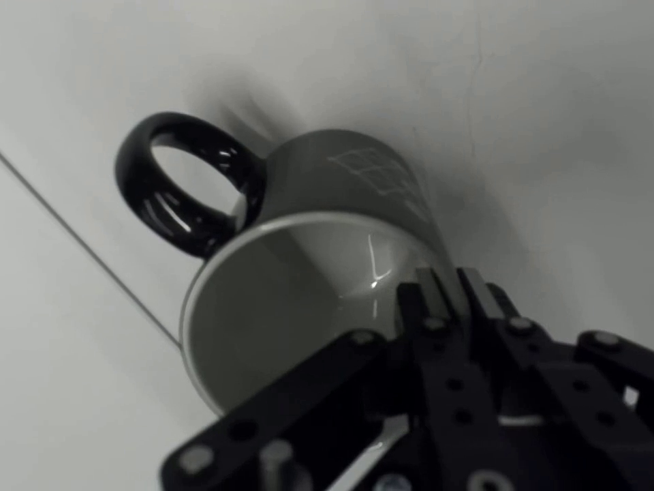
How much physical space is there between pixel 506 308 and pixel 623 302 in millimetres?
142

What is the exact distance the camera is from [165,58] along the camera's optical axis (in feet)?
0.694

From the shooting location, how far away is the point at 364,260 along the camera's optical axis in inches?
9.30

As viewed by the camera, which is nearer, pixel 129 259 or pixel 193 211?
pixel 193 211

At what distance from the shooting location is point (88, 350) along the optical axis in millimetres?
277

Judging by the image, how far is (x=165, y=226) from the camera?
155 millimetres

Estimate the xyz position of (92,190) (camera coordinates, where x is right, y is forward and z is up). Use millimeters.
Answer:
(-109, 239, 26)

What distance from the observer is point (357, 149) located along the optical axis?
0.613 ft

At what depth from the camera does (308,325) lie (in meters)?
0.218

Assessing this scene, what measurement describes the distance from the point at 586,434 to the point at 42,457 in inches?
13.02

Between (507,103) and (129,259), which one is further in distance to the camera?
(129,259)

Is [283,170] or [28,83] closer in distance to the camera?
[283,170]

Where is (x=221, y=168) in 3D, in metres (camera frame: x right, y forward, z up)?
(-0.040, 0.193, 0.029)

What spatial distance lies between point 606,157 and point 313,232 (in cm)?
13.5

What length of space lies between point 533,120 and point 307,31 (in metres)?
0.102

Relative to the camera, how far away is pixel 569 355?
120mm

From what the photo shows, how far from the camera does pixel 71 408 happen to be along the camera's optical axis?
29.5cm
